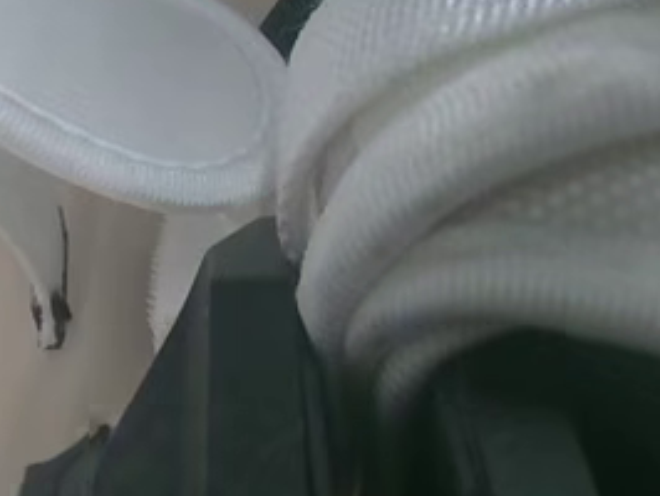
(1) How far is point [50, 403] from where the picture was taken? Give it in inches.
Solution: 6.7 inches
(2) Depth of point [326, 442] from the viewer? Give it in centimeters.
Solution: 6.2 centimeters
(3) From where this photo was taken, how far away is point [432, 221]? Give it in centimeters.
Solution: 6.2 centimeters
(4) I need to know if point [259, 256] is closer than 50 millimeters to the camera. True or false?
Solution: false
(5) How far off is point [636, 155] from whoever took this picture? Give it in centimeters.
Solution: 6.0 centimeters
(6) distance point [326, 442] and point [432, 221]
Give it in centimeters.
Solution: 1.5 centimeters
